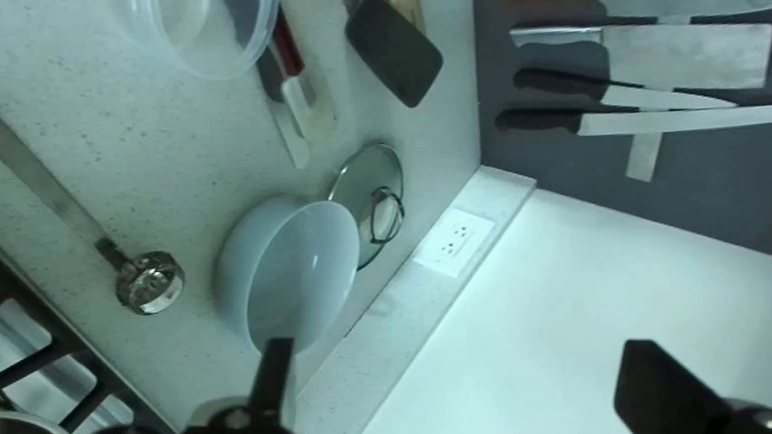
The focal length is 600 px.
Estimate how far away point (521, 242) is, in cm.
93.3
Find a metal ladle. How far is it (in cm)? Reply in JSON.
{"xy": [149, 288], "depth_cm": 49.7}
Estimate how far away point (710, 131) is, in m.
0.741
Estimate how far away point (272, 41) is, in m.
0.539
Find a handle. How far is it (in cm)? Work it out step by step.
Location: (529, 120)
Endpoints: (496, 119), (581, 122)
Apparent span = sqrt((581 - 496)**2 + (122 - 119)**2) = 85 px
Real span ~ 12.6 cm
Depth = focal length * real span / apparent span = 600 * 12.6 / 85 = 88.9 cm
